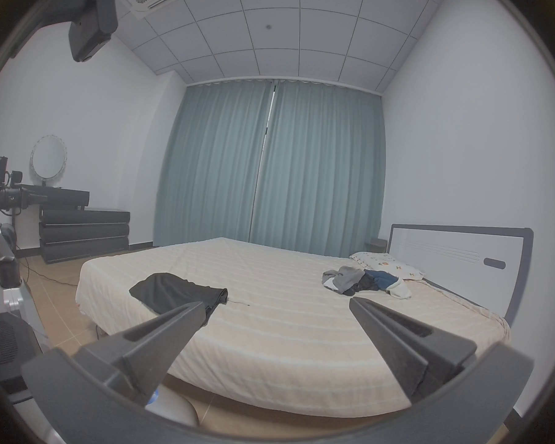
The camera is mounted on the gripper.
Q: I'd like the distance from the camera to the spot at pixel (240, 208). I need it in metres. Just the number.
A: 2.028
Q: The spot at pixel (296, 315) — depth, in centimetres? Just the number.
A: 50.5
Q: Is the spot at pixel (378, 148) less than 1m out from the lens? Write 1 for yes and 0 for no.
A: 0
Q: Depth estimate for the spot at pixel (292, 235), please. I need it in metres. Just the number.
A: 1.982
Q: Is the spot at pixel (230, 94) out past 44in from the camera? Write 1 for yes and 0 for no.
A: 1
